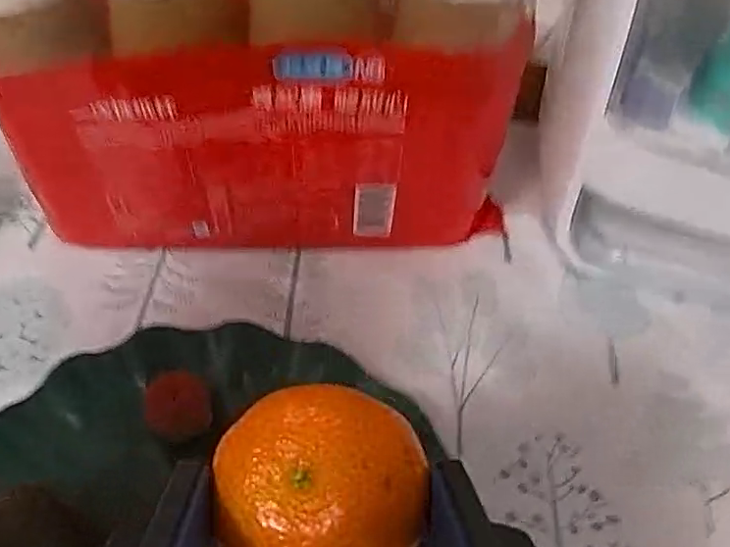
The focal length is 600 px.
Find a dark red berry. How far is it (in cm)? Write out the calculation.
Pixel: (178, 405)
Edge pixels: (178, 370), (178, 444)
Size in the image = 444 - 370 = 74 px
Real size: about 3.4 cm
Distance from the camera = focal length * real size / size in the image = 600 * 3.4 / 74 = 27.6 cm
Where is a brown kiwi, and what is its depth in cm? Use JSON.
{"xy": [19, 542], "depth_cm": 19.2}
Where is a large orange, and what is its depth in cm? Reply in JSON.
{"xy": [323, 488], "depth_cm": 10.7}
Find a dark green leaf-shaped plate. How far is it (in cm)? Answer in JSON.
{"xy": [43, 420], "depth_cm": 26.8}
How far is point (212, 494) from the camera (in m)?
0.12
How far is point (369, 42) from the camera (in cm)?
24.3
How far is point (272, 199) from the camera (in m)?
0.32
